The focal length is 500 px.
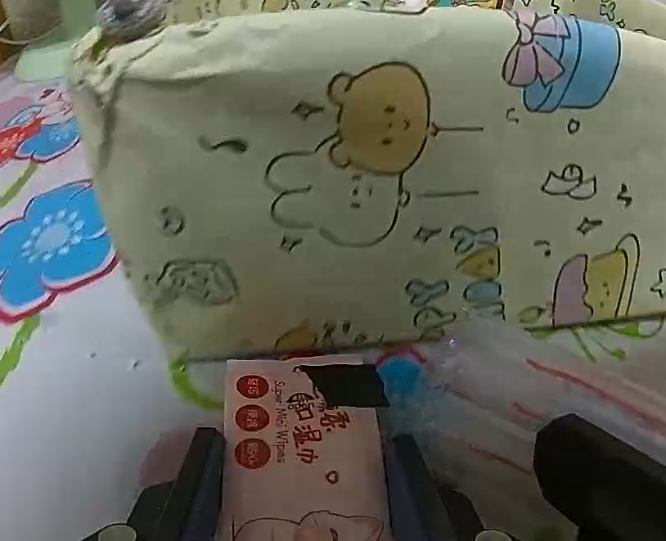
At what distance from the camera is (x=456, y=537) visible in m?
0.077

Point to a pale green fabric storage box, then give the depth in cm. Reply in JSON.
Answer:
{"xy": [427, 169], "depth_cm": 10.2}

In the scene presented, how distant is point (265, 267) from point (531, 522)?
9.3 cm

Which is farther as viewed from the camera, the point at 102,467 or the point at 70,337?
the point at 70,337

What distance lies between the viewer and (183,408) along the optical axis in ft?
0.451

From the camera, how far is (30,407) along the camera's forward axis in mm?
136

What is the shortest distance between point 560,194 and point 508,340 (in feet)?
0.181

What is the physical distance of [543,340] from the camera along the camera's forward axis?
15.2cm

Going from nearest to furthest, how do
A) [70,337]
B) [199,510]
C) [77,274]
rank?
[199,510]
[70,337]
[77,274]

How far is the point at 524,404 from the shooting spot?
13.5 centimetres

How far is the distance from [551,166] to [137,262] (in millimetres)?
99

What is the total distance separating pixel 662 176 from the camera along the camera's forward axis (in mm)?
109

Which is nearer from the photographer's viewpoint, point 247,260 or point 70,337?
point 247,260

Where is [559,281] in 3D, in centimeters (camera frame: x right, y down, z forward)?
(6.4, 0.2, 13.2)

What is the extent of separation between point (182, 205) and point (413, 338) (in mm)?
77

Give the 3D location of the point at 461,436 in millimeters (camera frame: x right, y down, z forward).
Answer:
(36, 45, 129)

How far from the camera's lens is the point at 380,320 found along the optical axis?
136mm

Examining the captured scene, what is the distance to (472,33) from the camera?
0.083 meters
